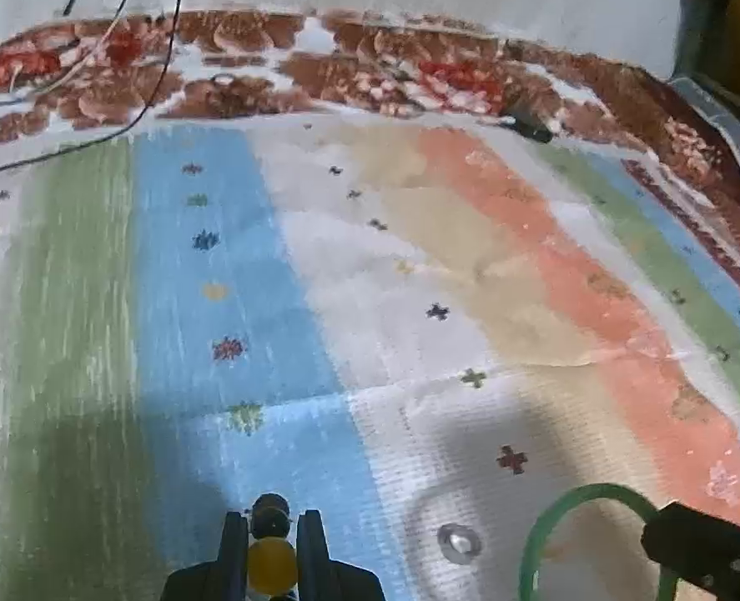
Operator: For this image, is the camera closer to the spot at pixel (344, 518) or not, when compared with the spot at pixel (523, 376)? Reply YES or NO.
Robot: YES
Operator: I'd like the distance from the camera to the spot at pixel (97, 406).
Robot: It's roughly 25.4 centimeters from the lens.
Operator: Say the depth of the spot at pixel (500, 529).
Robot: The spot at pixel (500, 529) sits about 24.5 centimeters away.
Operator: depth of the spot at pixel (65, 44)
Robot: Somewhere near 64.2 centimeters.
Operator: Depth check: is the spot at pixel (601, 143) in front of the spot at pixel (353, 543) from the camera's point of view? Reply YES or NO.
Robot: NO
